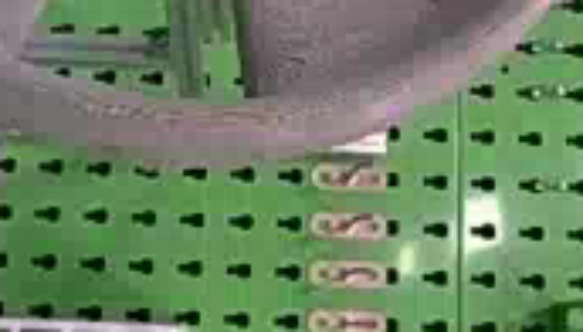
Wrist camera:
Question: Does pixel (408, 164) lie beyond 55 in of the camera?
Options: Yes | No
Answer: No

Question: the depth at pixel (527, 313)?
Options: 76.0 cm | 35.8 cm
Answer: 76.0 cm

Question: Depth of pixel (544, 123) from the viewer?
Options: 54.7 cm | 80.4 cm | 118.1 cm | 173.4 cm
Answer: 80.4 cm

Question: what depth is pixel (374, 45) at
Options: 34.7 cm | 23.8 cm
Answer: 23.8 cm

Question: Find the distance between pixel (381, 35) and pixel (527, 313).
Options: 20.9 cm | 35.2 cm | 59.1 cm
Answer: 59.1 cm

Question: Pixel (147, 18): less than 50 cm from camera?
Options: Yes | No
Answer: No

